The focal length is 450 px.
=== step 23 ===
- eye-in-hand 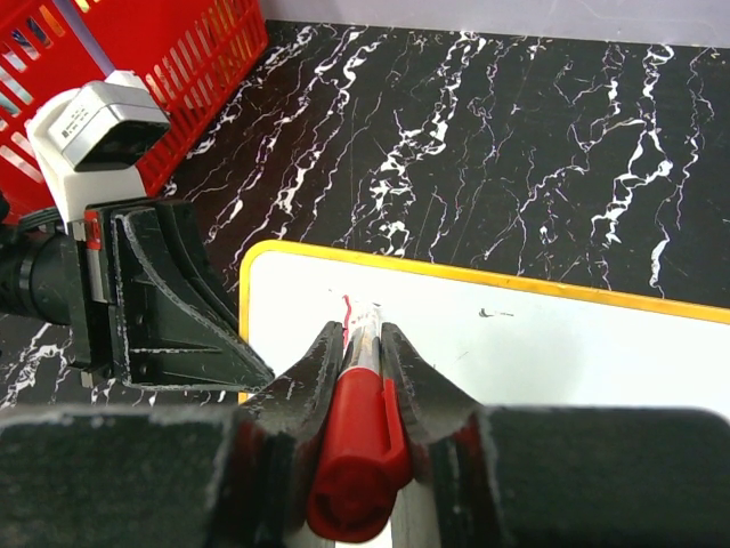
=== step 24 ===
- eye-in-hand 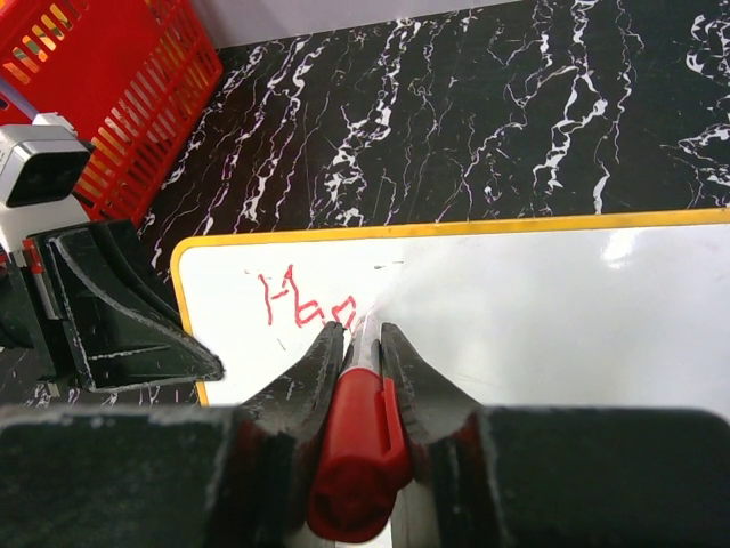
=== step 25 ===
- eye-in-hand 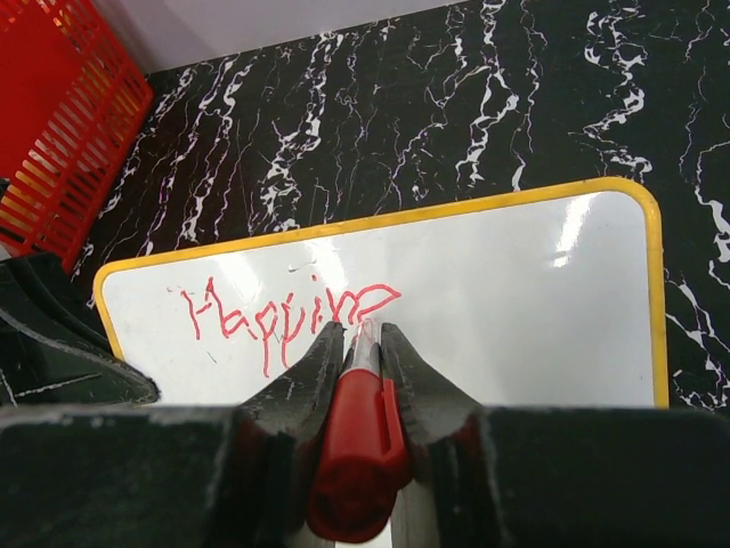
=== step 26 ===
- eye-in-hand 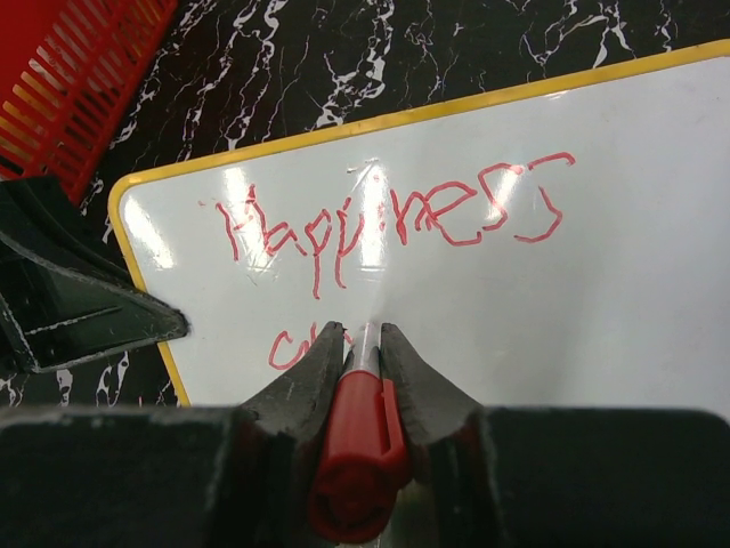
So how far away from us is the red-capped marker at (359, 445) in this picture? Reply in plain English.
Looking through the camera, the red-capped marker at (359, 445) is about 6.6 cm away.
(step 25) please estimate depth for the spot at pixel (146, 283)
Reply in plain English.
The image puts the spot at pixel (146, 283) at a depth of 25.2 cm.
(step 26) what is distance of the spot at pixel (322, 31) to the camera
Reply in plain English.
The depth of the spot at pixel (322, 31) is 46.9 cm.
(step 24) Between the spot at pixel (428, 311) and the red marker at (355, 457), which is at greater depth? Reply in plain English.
Looking at the spot at pixel (428, 311) and the red marker at (355, 457), the one further back is the spot at pixel (428, 311).
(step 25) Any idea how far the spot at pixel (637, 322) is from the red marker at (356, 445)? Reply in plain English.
The 3D distance between the spot at pixel (637, 322) and the red marker at (356, 445) comes to 17.7 cm.
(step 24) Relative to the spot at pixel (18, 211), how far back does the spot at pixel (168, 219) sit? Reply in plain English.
Relative to the camera, the spot at pixel (168, 219) is deeper than the spot at pixel (18, 211) by 29.4 cm.
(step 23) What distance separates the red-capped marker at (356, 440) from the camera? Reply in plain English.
Judging by eye, the red-capped marker at (356, 440) is 7.1 cm from the camera.
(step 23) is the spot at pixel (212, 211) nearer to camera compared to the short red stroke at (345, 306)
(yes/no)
No.
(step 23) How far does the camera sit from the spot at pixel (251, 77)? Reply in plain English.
The spot at pixel (251, 77) is at a depth of 60.9 cm.
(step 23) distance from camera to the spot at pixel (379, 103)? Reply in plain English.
The depth at the spot at pixel (379, 103) is 53.1 cm.
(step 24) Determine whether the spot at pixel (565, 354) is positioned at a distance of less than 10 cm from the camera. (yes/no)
No.
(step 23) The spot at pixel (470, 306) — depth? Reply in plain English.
Looking through the camera, the spot at pixel (470, 306) is about 21.0 cm away.
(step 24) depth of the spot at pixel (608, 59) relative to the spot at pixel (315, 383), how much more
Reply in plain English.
Taking the spot at pixel (315, 383) as the reference, the spot at pixel (608, 59) is farther away by 34.1 cm.
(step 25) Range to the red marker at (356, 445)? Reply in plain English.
The range from the camera to the red marker at (356, 445) is 6.8 cm.
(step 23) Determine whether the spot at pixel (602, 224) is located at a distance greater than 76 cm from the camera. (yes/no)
No.
